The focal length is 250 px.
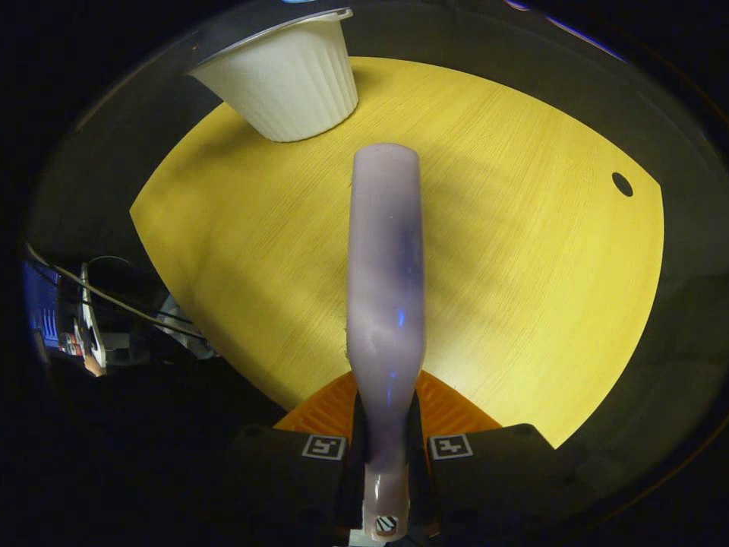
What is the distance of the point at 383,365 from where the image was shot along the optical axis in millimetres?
98

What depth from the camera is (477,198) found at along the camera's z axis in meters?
0.243

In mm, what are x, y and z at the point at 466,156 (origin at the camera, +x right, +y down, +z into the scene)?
(122, -165, 248)

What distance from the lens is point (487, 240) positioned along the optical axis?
239 mm

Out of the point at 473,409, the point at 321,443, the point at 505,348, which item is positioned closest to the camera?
the point at 321,443

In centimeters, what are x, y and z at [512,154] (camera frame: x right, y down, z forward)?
(19.2, -18.2, 24.2)

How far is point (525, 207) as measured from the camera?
9.34 inches

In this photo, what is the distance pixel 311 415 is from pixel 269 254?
210mm

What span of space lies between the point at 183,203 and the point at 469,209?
399 mm

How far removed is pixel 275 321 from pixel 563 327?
347 mm

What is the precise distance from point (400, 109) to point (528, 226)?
0.245 metres

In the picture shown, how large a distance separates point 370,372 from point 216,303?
0.251 meters

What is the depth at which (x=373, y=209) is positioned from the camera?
0.357ft

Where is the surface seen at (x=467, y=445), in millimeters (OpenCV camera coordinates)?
(33, 66, 57)

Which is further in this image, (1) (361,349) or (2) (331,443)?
(1) (361,349)

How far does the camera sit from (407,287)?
0.103 metres

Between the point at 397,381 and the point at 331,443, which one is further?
the point at 397,381

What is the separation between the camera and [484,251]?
23.9 centimetres

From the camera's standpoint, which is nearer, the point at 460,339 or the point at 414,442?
the point at 414,442

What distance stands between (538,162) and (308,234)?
323 mm

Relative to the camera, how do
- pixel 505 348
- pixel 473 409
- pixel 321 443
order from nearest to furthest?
pixel 321 443
pixel 473 409
pixel 505 348

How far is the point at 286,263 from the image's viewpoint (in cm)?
25.5

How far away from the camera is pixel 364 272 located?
105mm
